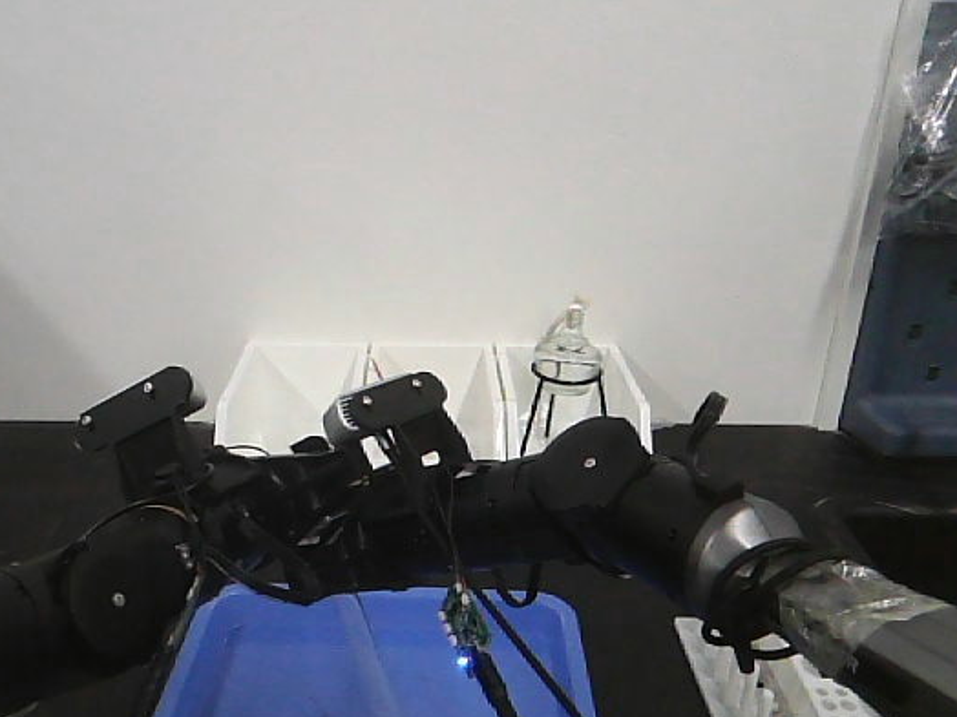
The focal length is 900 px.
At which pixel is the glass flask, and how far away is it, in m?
(568, 362), 1.027 m
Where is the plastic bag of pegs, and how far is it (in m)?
(952, 123), 0.944 m
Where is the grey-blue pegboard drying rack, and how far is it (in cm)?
(919, 389), 112.4 cm
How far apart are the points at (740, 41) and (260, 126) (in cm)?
54.7
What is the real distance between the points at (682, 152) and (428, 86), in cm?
30.4
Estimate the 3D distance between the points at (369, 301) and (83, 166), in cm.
37.5
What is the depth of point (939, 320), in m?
1.086
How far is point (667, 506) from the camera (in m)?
0.382
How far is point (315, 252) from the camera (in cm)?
109.1
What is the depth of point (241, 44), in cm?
100.2
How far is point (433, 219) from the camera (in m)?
1.073
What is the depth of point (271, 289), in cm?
110.7
